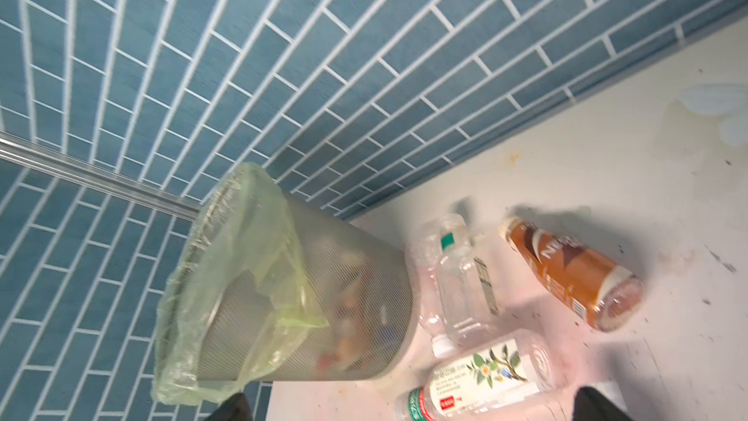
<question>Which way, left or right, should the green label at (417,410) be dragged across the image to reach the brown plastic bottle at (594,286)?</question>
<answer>right</answer>
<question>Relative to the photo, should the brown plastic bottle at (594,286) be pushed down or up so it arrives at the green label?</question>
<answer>down</answer>
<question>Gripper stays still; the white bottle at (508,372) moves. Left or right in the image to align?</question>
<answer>left</answer>
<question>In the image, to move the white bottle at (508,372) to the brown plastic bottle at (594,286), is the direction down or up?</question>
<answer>up</answer>
